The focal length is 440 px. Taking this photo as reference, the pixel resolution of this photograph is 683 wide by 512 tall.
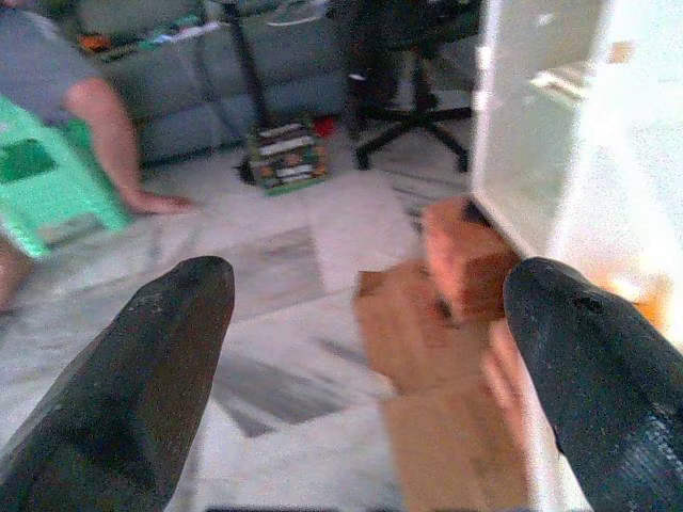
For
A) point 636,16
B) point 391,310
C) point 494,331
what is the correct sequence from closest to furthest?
point 636,16 → point 494,331 → point 391,310

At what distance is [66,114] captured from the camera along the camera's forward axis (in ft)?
3.914

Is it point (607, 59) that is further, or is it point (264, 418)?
point (264, 418)

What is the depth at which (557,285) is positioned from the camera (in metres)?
0.087

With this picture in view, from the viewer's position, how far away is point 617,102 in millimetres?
314

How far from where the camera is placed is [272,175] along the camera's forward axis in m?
1.366

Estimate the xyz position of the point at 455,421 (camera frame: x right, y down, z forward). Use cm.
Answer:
(20.5, 30.5, 79.2)

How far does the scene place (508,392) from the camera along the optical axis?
709 millimetres

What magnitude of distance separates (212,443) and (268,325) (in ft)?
0.930

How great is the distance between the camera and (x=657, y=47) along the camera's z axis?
284mm

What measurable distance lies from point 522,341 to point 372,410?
800 mm

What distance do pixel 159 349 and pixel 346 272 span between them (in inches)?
41.24

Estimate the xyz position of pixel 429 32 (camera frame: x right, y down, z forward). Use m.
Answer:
(0.210, -0.554, 1.051)

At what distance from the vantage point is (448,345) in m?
0.902

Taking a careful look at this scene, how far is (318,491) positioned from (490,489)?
0.292 meters

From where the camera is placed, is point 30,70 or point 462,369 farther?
point 30,70

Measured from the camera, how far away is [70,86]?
3.714 feet

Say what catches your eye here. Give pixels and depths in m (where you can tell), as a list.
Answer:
- green stool (49, 181)
- person (74, 97): 1.147 m
